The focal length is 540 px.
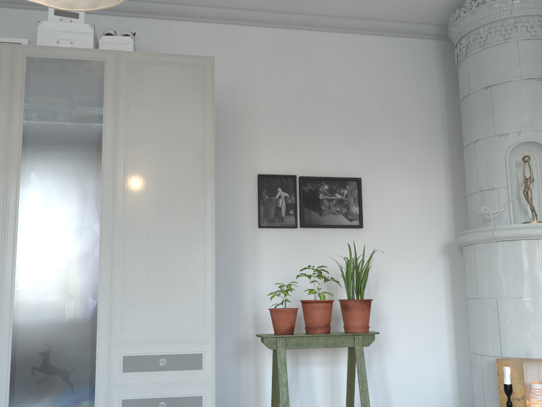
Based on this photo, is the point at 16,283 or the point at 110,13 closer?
the point at 110,13

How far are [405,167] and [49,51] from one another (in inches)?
90.4

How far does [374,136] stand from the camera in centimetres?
368

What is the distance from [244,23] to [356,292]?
1.89 meters

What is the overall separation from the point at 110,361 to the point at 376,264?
182 cm

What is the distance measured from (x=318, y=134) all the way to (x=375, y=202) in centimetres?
59

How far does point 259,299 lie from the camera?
3.35 m

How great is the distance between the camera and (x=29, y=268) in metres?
4.75

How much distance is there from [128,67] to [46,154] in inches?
126

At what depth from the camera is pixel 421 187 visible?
369 cm

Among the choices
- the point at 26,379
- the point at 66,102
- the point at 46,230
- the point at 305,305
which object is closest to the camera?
the point at 305,305

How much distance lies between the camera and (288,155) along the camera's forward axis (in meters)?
3.54

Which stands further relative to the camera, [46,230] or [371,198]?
[46,230]

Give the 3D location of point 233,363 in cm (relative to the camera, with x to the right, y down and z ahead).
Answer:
(-23, 96, 325)

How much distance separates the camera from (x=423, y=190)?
369cm

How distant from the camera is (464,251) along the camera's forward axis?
3.31m

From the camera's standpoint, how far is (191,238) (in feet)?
8.51

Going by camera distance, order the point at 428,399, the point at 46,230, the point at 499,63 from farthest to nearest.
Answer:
the point at 46,230 → the point at 428,399 → the point at 499,63

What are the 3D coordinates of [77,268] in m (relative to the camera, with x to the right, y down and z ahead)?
(-1.70, 0.57, 4.74)

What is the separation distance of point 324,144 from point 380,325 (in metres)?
1.22

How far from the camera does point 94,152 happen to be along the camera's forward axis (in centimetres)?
547

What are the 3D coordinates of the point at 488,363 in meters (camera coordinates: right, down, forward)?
(1.21, 0.89, 3.03)

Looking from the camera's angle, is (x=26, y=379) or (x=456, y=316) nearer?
(x=456, y=316)
